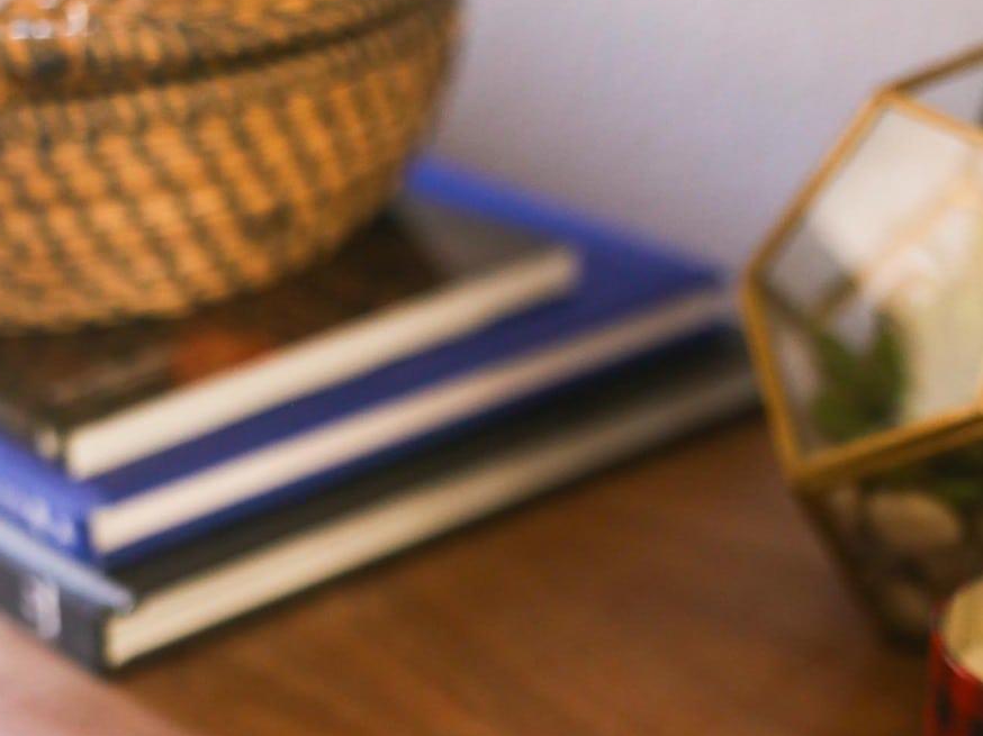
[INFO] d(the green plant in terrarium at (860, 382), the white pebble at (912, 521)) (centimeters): 4
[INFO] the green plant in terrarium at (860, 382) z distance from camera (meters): 0.85
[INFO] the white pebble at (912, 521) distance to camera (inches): 33
